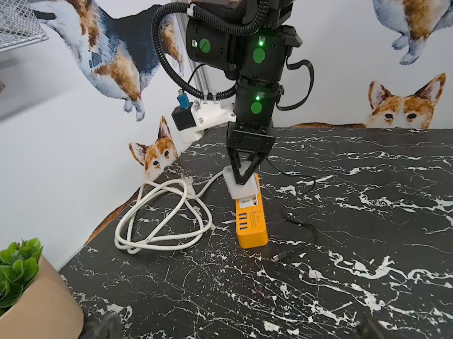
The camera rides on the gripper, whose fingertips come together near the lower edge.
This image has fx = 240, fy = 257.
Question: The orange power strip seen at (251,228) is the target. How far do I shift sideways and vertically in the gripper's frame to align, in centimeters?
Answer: 1.8 centimeters right and 14.0 centimeters down

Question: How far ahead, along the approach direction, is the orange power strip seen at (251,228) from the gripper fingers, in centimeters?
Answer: 26.7 centimeters

